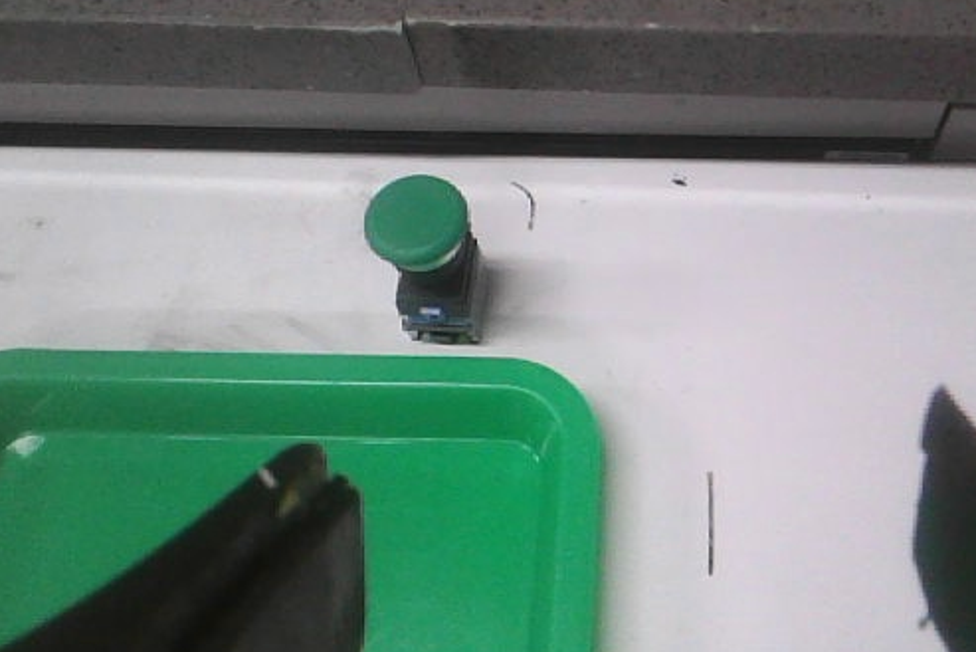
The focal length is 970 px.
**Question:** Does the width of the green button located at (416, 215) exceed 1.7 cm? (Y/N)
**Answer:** Y

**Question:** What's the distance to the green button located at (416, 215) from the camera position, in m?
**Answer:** 0.353 m

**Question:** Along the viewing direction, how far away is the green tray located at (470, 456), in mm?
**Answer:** 381 mm

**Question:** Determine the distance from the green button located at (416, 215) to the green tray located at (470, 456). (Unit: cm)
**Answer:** 9.9 cm

